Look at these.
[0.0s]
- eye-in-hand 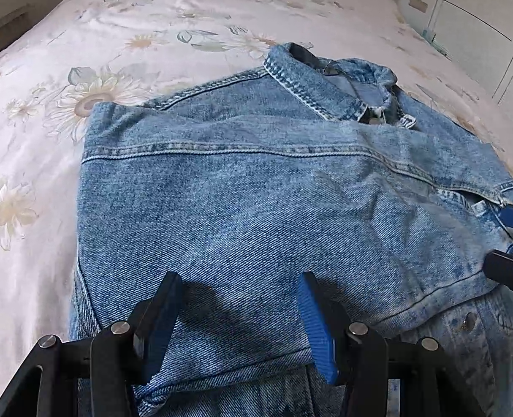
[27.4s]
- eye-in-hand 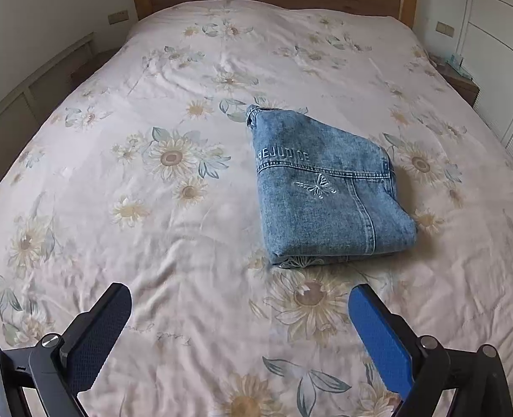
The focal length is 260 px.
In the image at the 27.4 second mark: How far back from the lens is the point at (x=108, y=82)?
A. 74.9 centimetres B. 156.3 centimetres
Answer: A. 74.9 centimetres
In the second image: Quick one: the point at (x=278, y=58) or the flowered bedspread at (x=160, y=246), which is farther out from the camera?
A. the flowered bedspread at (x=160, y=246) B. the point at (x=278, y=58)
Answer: B. the point at (x=278, y=58)
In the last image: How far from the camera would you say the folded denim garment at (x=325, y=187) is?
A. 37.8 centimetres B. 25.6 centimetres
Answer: A. 37.8 centimetres
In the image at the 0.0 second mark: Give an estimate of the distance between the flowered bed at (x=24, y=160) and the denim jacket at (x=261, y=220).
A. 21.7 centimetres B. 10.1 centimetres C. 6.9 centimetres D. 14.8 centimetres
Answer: A. 21.7 centimetres
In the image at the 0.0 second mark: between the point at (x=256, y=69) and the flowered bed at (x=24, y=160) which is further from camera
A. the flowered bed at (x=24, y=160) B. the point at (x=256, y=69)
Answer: B. the point at (x=256, y=69)
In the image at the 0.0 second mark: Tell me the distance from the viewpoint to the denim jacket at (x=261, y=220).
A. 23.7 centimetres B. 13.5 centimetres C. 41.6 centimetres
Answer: B. 13.5 centimetres
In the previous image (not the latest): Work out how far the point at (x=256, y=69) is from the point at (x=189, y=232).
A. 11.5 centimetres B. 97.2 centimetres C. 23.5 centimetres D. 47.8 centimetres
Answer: C. 23.5 centimetres
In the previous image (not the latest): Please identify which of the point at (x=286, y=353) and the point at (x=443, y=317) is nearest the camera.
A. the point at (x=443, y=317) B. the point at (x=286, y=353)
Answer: B. the point at (x=286, y=353)
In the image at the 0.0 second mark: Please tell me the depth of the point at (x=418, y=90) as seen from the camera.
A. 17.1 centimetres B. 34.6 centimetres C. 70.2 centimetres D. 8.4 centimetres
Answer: B. 34.6 centimetres
